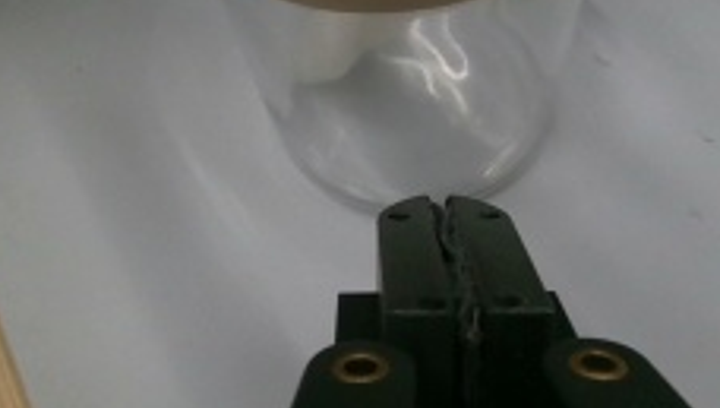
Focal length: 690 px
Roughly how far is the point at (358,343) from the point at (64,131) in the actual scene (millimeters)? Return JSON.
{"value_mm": 156}
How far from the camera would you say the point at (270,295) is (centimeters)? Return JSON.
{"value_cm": 17.1}
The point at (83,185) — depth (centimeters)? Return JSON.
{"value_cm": 19.2}
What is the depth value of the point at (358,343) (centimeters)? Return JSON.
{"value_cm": 7.5}
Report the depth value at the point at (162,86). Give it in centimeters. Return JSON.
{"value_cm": 20.5}
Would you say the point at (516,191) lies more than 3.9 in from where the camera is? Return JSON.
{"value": true}
